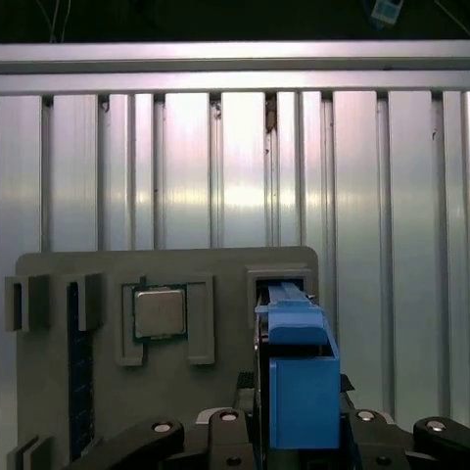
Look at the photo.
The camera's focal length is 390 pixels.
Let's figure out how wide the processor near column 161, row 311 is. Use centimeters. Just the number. 3.3
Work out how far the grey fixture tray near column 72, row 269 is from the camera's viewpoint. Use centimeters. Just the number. 26.4
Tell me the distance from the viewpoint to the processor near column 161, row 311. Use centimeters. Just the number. 25.6
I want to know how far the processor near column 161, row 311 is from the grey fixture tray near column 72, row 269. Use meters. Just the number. 0.069
